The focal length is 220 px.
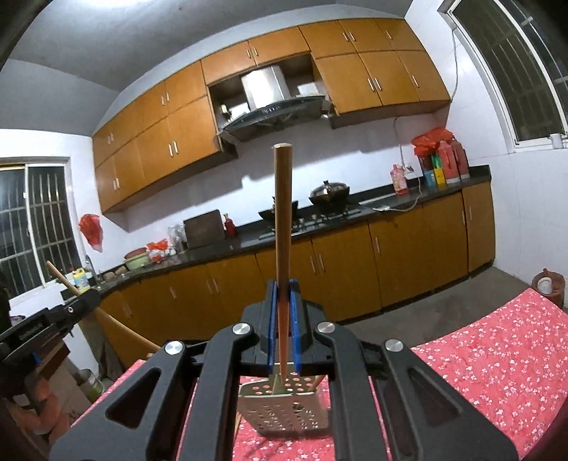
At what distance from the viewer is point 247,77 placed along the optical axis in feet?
4.869

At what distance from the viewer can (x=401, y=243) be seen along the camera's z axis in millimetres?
1303

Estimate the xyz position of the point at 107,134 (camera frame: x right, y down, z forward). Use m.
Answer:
(-1.956, -1.063, 1.662)

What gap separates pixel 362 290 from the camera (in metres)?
1.393

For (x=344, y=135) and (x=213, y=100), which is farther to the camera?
(x=344, y=135)

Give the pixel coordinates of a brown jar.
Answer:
(548, 285)

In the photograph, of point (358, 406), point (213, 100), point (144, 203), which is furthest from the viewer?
point (144, 203)

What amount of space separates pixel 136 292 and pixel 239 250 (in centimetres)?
108.2

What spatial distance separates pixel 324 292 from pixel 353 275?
8.93 inches

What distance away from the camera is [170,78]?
1483 mm

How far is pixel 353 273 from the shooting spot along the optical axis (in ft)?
4.522

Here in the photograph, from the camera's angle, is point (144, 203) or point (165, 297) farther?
point (144, 203)

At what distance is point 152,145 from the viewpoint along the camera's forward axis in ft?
5.301

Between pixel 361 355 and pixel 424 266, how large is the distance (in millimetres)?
1595

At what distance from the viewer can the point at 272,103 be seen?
1.354 m

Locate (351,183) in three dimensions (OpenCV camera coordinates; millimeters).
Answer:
(597, -414, 1832)

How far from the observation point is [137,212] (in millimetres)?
2170

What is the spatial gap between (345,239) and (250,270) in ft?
2.166
